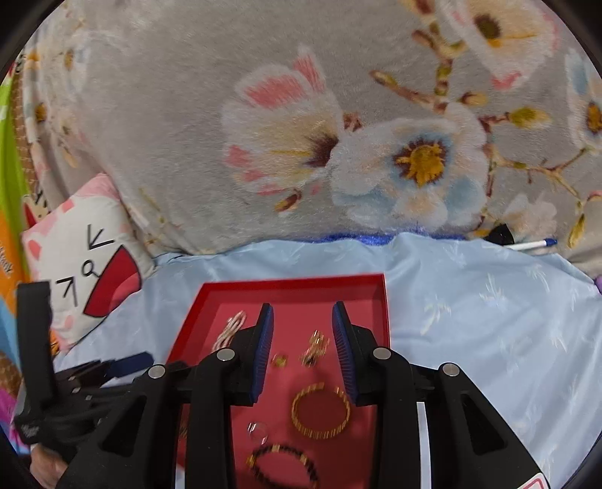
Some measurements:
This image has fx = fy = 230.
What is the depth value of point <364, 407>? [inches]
~7.2 in
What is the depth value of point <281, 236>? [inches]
~15.8 in
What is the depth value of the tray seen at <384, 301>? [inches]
~8.8 in
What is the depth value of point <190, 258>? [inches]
~19.1 in
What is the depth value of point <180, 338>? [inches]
~9.7 in
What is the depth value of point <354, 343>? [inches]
~3.3 in
